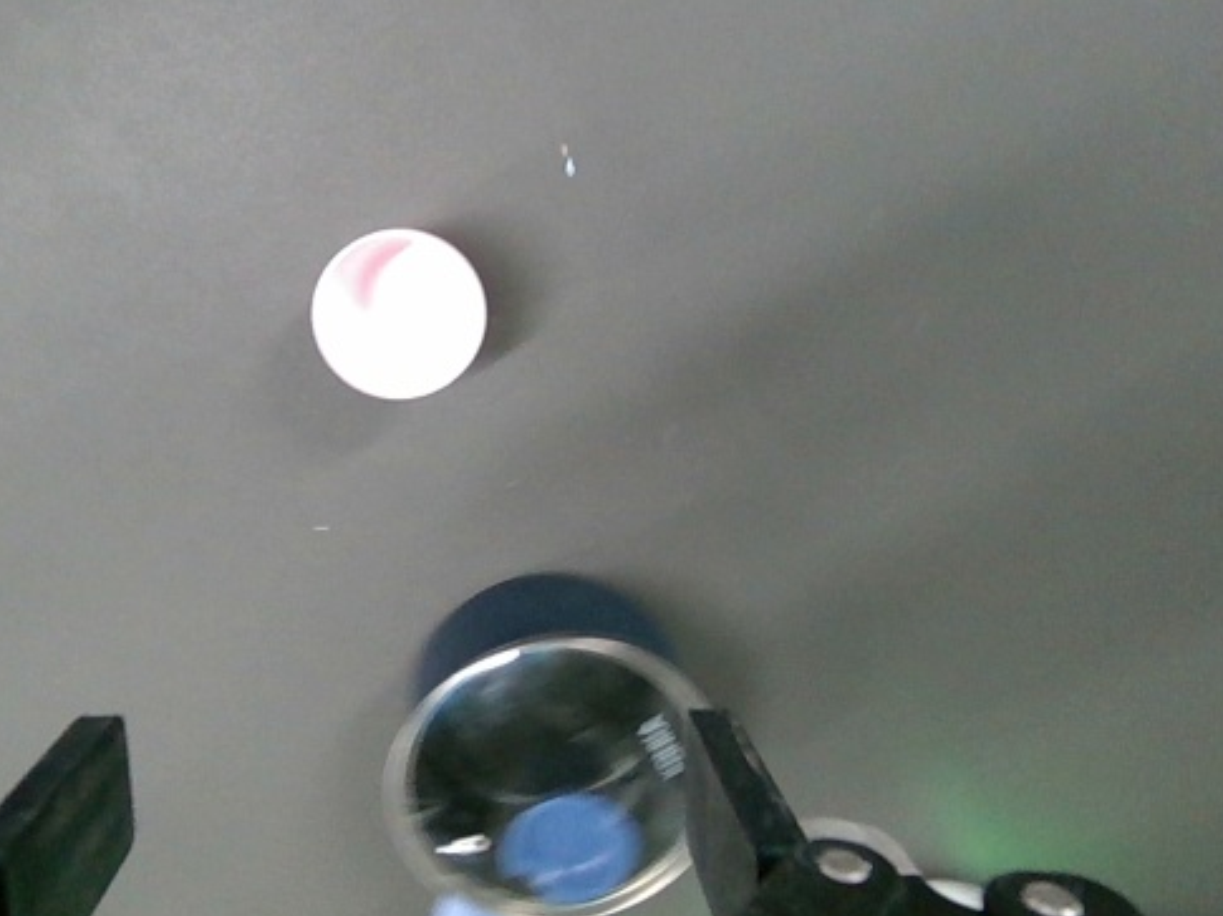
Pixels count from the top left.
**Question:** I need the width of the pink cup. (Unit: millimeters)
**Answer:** Just about 83 mm.

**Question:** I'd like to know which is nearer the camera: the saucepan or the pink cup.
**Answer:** The closer one is the pink cup.

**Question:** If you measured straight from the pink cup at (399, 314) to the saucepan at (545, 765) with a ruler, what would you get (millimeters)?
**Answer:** It's about 259 mm.

